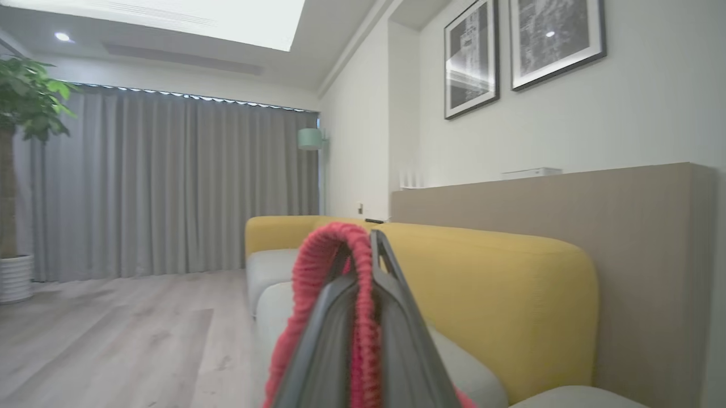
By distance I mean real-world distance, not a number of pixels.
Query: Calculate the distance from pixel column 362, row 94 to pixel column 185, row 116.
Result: 216.1cm
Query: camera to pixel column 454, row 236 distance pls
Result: 105.3cm
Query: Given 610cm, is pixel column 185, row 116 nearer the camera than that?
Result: Yes
